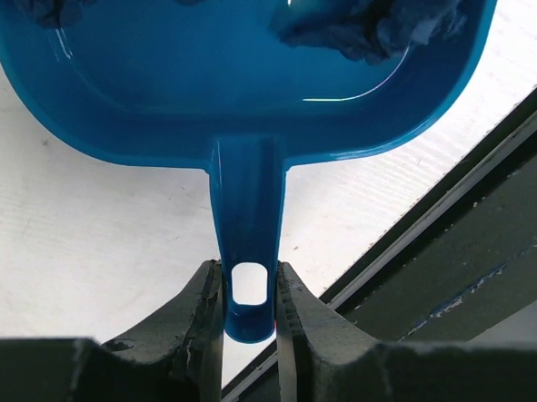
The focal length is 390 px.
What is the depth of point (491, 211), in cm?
22.1
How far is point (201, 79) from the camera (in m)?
0.118
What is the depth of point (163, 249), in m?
0.207
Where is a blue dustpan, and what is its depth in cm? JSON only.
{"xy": [164, 85], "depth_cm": 11.7}
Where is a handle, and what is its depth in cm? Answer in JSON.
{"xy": [246, 172], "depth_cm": 10.6}
